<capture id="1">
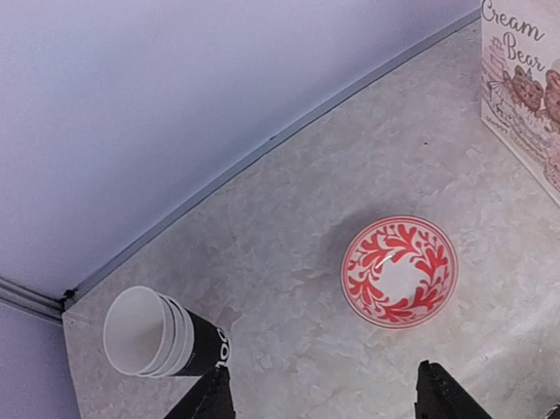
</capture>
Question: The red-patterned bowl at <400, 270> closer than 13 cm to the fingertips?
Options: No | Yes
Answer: No

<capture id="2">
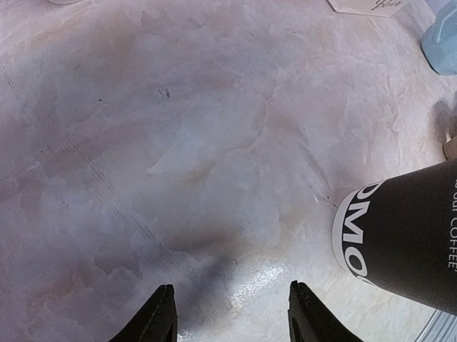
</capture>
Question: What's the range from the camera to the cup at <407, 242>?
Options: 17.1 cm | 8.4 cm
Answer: 8.4 cm

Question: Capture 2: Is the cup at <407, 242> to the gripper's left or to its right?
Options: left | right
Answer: right

